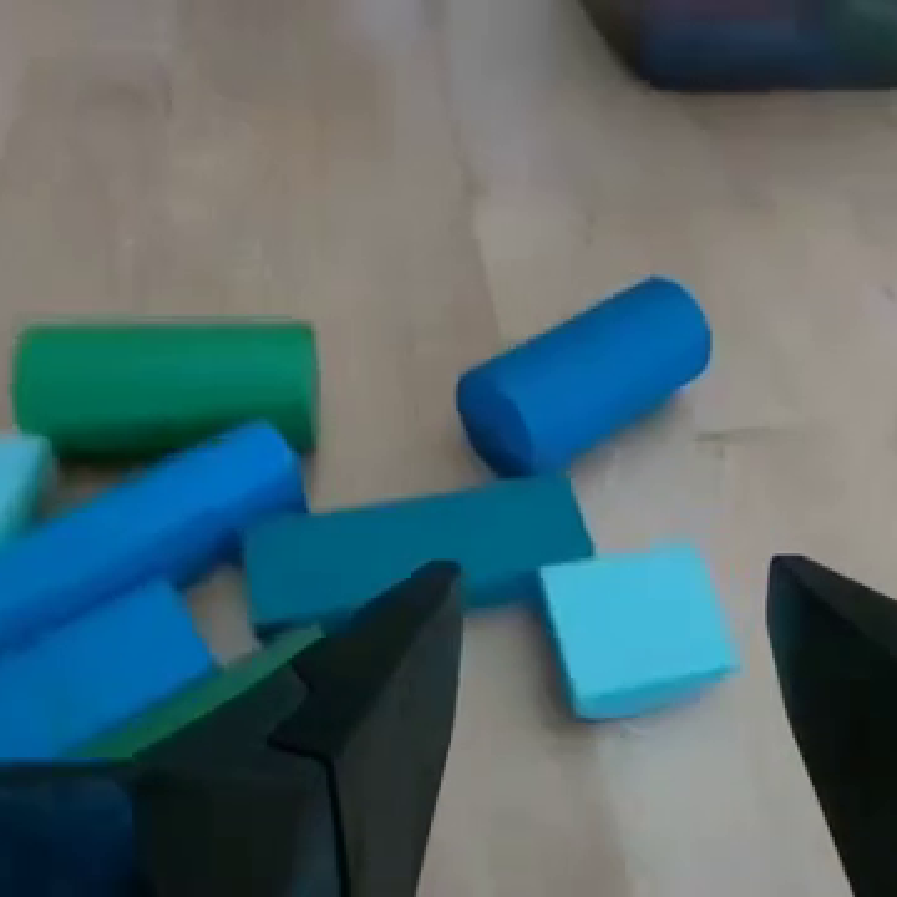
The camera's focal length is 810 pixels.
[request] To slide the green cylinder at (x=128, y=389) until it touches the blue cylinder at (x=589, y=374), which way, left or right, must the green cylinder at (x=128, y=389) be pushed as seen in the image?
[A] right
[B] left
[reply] [A] right
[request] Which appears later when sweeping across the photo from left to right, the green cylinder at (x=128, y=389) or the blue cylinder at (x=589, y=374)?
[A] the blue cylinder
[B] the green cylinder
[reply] [A] the blue cylinder
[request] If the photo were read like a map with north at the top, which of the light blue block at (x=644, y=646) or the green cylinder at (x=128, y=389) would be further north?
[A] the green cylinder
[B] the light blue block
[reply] [A] the green cylinder
